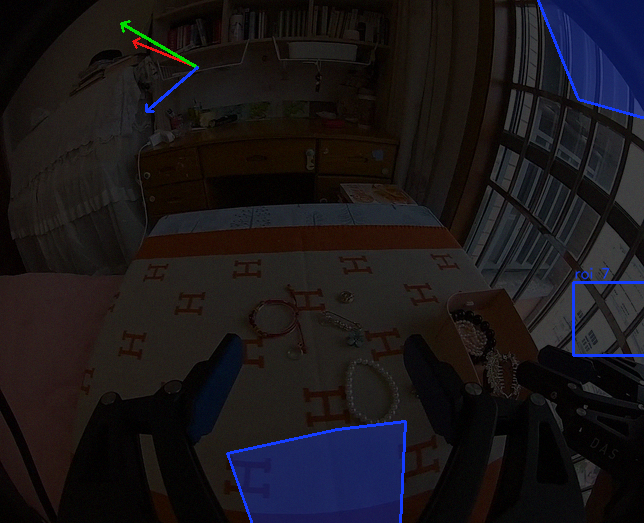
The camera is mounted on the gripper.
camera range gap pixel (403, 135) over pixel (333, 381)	607 mm
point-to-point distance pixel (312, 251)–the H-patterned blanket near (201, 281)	193 mm
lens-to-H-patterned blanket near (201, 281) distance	360 mm
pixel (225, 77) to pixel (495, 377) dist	1661 mm
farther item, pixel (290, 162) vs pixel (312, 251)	Pixel (290, 162)
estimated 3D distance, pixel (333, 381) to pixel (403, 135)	974 mm
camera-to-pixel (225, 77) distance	1012 mm
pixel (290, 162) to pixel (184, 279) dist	749 mm
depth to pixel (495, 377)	219 mm
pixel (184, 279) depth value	361 mm
